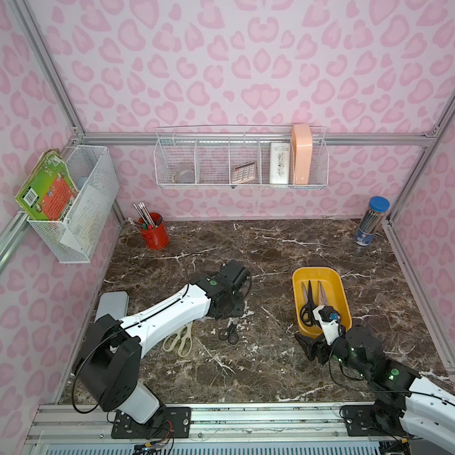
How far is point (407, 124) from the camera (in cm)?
95.7
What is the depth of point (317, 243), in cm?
115.3
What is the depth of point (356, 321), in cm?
93.2
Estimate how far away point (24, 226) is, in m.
0.69
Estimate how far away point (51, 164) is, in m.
0.73
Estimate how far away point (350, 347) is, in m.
0.62
